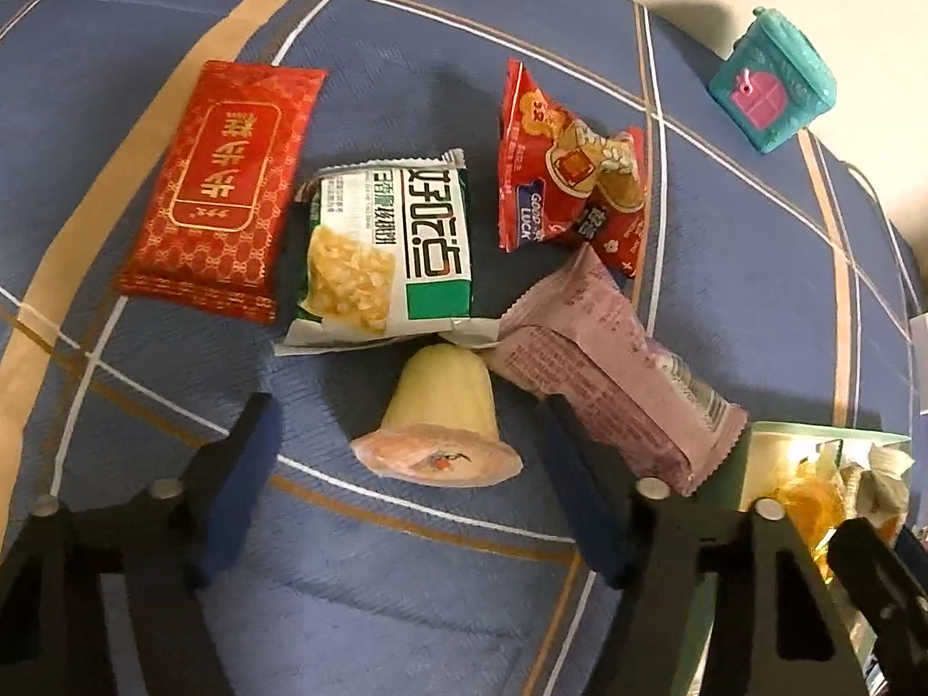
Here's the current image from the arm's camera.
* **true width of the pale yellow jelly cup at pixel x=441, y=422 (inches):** 1.6
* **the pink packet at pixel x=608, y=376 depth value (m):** 0.122
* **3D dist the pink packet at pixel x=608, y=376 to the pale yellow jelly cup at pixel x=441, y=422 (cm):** 5.5
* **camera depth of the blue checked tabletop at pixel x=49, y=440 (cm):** 11.4
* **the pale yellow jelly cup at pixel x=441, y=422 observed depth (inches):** 4.2
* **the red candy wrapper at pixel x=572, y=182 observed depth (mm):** 142
